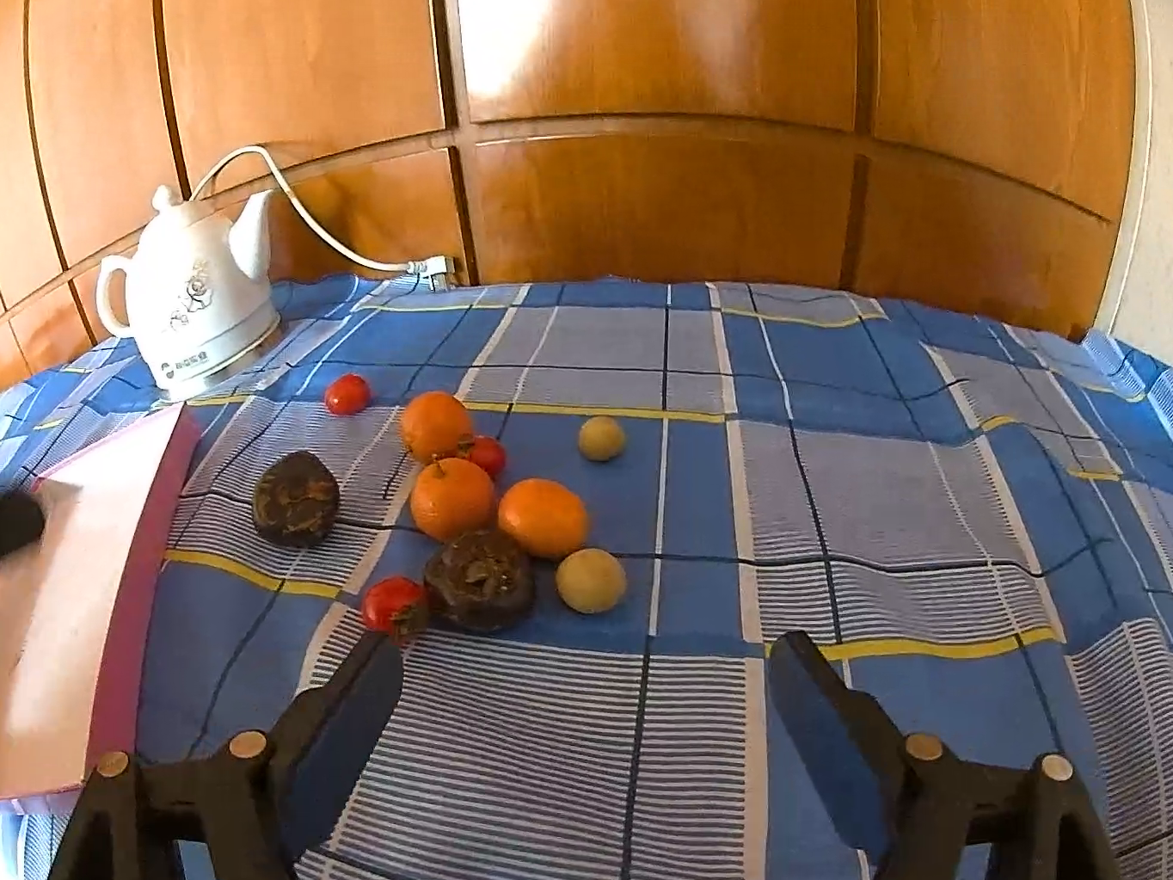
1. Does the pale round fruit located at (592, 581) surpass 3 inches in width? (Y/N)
N.
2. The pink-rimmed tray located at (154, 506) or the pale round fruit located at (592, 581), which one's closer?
pale round fruit
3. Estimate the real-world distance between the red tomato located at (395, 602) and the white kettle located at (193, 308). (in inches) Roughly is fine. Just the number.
14
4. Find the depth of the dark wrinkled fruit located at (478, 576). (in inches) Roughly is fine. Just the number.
8
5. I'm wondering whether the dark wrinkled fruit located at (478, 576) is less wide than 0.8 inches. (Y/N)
N.
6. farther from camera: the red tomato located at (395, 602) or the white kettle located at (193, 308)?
white kettle
